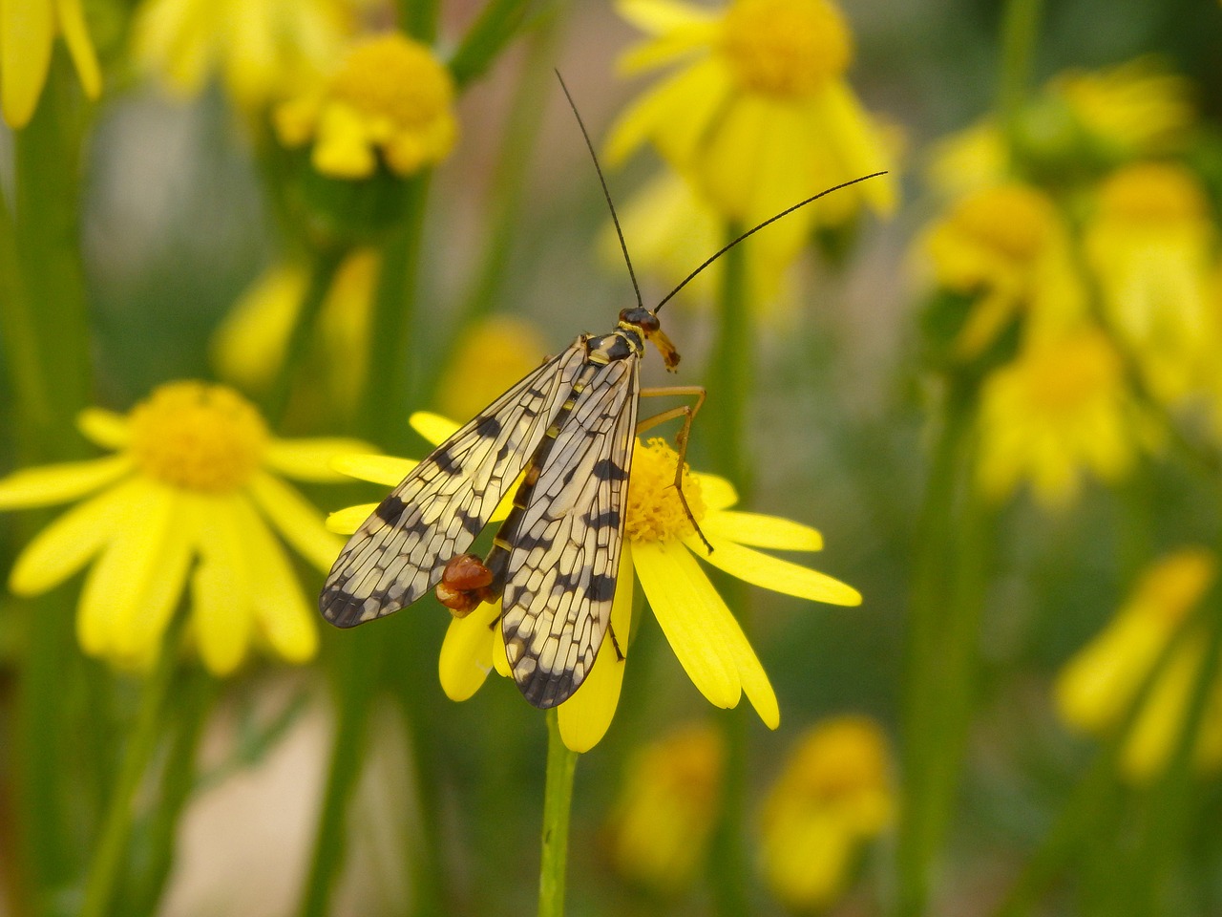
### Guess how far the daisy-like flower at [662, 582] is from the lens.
8.3 cm

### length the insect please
2.9 cm

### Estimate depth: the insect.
8.5 cm

